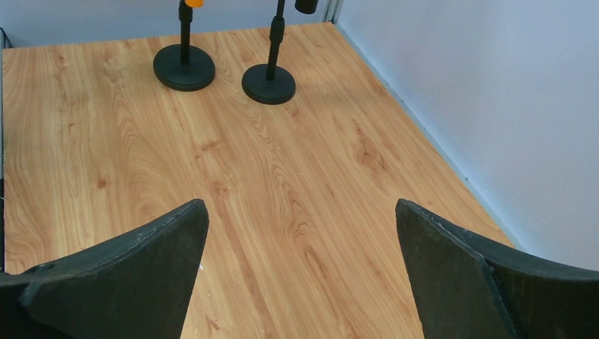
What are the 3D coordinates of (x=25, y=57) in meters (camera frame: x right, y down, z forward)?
(-0.496, -0.203, 0.594)

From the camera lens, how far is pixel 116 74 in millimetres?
613

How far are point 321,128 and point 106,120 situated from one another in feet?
1.228

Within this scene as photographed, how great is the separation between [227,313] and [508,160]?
51.6 centimetres

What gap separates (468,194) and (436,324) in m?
0.566

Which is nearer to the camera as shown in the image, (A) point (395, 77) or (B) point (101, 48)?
(B) point (101, 48)

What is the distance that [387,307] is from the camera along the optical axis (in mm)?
452

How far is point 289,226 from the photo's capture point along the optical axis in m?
0.498

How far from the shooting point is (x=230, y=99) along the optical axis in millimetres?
631

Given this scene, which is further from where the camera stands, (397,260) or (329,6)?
(329,6)

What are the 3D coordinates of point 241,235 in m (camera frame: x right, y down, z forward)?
(-0.084, 0.095, 0.475)

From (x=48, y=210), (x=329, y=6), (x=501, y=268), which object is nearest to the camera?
(x=501, y=268)

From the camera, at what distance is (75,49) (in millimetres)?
631

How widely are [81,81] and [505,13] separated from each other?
2.376 feet

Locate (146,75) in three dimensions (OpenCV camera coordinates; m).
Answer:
(-0.291, -0.179, 0.625)

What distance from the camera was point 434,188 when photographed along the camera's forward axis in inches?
23.44

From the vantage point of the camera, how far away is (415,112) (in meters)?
0.718

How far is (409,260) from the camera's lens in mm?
135

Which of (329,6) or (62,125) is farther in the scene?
(329,6)

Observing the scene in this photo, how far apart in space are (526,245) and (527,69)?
0.976 feet

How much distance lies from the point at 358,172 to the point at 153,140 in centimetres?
35.4

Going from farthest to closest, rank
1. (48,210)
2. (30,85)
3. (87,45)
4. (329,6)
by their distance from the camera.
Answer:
(329,6), (87,45), (30,85), (48,210)

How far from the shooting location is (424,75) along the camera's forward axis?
676mm
